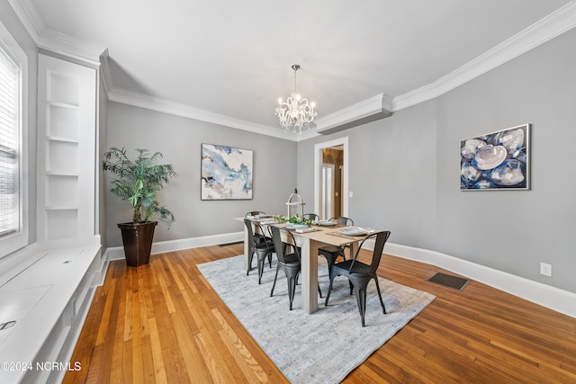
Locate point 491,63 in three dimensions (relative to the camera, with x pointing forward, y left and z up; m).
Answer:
(2.63, -2.51, 1.59)

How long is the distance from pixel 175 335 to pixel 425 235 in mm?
3670

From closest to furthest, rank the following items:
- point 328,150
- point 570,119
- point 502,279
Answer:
point 570,119, point 502,279, point 328,150

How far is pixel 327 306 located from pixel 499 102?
3.17 meters

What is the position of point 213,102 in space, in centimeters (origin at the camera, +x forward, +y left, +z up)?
(396, 138, 167)

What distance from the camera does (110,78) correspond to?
10.4 ft

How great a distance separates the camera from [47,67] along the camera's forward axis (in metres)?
2.29

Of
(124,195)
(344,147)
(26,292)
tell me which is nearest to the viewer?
(26,292)

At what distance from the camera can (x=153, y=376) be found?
1375mm

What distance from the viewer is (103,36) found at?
7.67ft

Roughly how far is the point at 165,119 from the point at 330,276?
4018 mm

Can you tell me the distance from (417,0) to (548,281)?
3.05 m

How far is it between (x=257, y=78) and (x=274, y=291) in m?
2.93

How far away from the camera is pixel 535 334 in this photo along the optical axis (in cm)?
177

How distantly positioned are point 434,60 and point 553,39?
1.00 metres

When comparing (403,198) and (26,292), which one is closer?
(26,292)

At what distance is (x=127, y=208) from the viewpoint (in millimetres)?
3664

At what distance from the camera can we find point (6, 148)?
1752 mm

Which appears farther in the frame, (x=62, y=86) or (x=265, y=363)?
(x=62, y=86)

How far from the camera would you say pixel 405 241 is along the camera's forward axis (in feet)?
12.4

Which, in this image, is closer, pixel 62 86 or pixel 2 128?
pixel 2 128

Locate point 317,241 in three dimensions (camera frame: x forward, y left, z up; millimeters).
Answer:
(2154, -295, -500)

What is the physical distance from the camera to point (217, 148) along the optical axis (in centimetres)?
461
